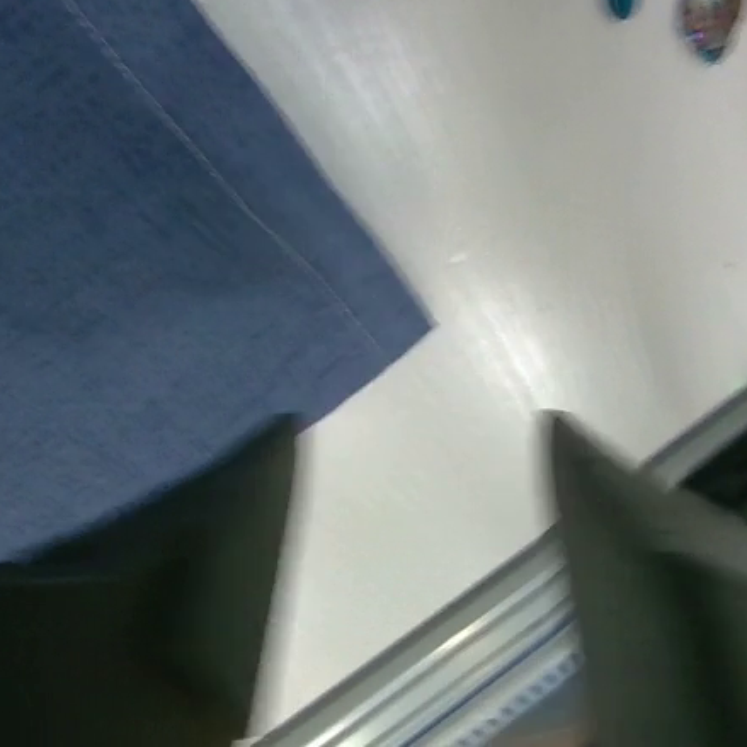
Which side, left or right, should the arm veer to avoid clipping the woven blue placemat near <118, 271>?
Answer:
right
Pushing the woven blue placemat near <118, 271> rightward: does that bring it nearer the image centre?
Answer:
yes
